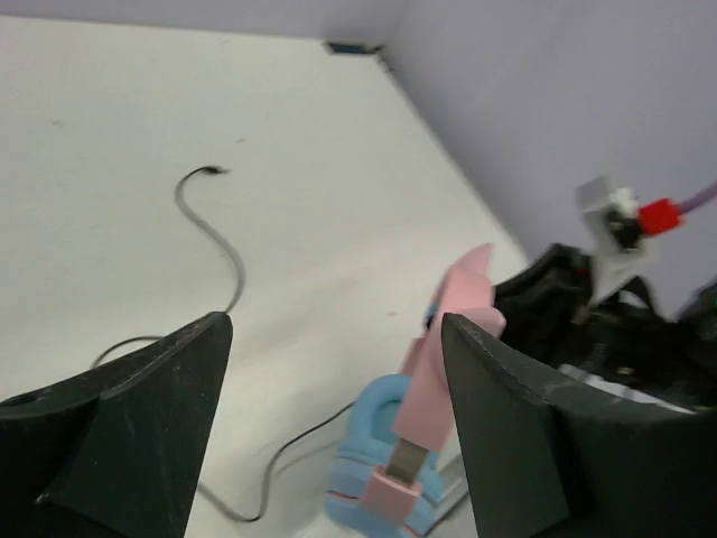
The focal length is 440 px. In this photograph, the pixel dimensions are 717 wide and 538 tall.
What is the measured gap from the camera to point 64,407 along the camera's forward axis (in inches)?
2.72

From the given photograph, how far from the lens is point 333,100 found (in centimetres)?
72.3

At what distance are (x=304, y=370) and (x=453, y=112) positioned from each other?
24.71 inches

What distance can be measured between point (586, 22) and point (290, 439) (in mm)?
717

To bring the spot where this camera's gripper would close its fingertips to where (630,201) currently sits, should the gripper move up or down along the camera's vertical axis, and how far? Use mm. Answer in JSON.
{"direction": "up", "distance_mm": 61}

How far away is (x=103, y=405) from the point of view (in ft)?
0.249

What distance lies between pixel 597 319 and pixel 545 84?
1.872ft

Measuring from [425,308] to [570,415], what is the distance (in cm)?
53.1

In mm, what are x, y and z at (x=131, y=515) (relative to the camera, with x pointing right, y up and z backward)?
(-43, -48, -86)

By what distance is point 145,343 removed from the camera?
1.333 feet

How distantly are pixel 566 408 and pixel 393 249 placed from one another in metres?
0.552

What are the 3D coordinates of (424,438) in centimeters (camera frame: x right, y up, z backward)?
(3.9, -8.8, -23.2)

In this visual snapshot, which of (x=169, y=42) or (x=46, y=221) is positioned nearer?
(x=46, y=221)

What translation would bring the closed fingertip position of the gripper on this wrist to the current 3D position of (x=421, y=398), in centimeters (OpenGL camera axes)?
(4.3, -4.9, -8.2)

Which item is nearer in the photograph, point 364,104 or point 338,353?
point 338,353

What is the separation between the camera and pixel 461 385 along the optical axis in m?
0.123

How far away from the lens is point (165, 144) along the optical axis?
1.728 feet

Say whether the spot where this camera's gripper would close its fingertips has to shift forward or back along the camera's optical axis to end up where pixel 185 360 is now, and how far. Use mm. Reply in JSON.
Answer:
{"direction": "back", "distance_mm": 38}

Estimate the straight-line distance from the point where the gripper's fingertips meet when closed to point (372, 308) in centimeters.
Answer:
40.0

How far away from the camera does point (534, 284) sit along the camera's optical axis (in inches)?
12.78

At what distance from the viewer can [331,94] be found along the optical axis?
729 millimetres

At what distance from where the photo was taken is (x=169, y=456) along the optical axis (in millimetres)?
102

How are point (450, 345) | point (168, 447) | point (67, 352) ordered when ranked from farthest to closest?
1. point (67, 352)
2. point (450, 345)
3. point (168, 447)

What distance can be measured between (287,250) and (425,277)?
0.663 feet

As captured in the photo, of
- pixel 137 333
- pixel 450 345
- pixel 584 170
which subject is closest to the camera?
pixel 450 345

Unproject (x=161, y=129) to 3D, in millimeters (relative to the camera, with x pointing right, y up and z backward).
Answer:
(-230, 176, -534)

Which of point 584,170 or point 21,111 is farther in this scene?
point 584,170
